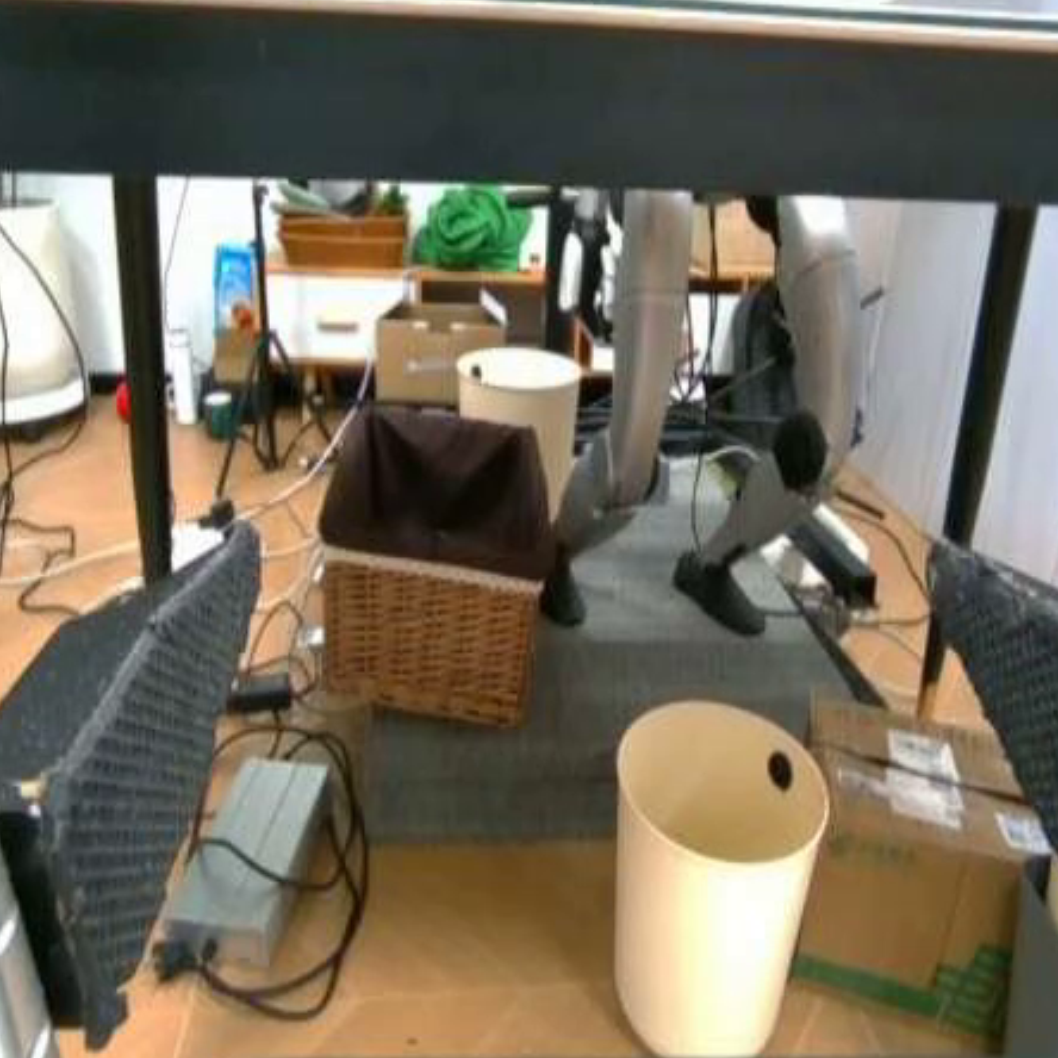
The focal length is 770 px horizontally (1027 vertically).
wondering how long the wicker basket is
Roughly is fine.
~12 in

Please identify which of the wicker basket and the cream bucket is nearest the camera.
the cream bucket

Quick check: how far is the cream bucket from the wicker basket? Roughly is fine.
~19 in

